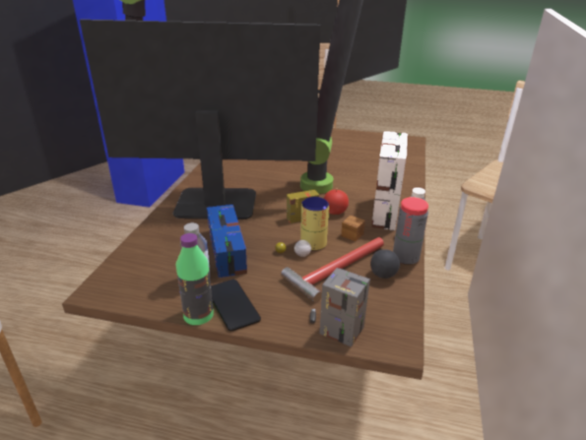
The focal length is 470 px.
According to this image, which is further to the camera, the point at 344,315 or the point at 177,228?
the point at 177,228

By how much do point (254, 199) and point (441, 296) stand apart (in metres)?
1.187

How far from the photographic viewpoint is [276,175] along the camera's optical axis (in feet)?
5.038

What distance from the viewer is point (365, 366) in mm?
892

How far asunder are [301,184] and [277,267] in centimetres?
39.5

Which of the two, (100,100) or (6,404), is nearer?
(100,100)

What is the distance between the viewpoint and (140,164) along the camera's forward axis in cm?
267.5

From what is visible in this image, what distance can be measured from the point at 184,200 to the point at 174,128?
8.62 inches

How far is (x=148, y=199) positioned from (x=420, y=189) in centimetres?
198.3

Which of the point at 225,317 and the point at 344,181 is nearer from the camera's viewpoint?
the point at 225,317

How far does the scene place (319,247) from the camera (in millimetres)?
1173

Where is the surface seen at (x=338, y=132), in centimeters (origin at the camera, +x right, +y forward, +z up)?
(17.9, 187.0, 34.6)

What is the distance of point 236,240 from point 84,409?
101.1 cm

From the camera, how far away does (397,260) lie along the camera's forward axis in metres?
1.059

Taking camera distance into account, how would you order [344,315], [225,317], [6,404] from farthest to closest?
[6,404], [225,317], [344,315]

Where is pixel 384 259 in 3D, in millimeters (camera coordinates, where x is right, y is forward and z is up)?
(204, 1050, -88)

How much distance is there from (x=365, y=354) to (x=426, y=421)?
0.896m

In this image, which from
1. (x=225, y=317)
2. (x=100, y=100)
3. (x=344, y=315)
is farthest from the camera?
(x=100, y=100)

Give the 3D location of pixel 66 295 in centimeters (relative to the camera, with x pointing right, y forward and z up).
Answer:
(-101.7, 214.4, -34.1)

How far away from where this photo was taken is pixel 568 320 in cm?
100.3

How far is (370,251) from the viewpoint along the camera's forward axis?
3.795 ft

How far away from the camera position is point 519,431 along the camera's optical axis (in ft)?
3.980

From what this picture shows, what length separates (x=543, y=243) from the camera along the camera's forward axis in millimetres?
1235
